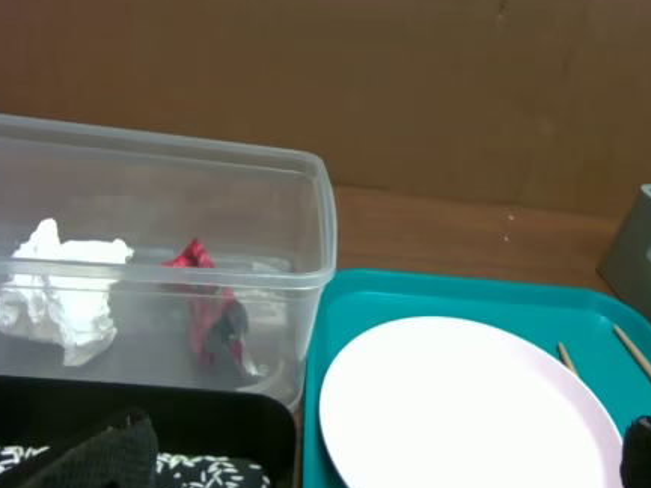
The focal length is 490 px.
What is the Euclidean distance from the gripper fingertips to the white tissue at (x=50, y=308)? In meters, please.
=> 0.220 m.
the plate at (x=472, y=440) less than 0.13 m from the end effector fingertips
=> No
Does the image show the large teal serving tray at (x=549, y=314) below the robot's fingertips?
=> No.
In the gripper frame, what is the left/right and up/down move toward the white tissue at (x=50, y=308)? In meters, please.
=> Move 0.167 m left and 0.052 m down.
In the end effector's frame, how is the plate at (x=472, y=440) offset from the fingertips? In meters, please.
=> The gripper should go 0.049 m right, 0.156 m down and 0.149 m forward.
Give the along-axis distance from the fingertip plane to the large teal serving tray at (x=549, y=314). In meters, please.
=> 0.311 m more.
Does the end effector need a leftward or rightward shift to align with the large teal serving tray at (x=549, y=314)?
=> From what I can see, right.
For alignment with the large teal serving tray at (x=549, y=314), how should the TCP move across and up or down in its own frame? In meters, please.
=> Shift 0.143 m right and 0.166 m down.
